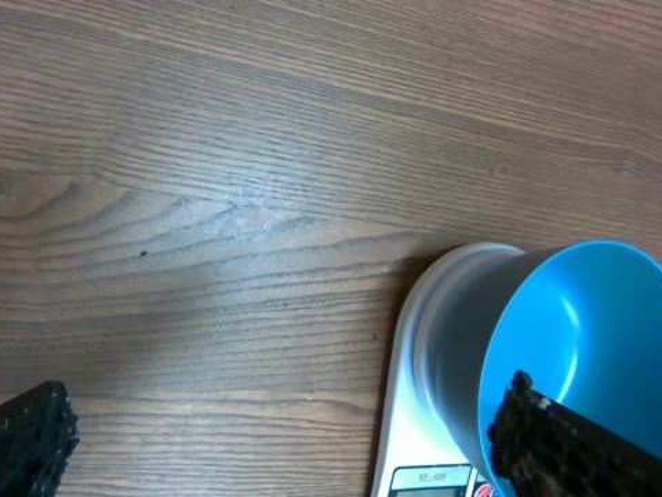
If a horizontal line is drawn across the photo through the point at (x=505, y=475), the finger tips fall above it.
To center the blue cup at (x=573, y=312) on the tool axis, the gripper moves 7.9 in right and 4.3 in down.
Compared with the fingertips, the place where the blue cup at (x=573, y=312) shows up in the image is higher.
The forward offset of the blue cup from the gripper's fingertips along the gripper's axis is 7.7 in.
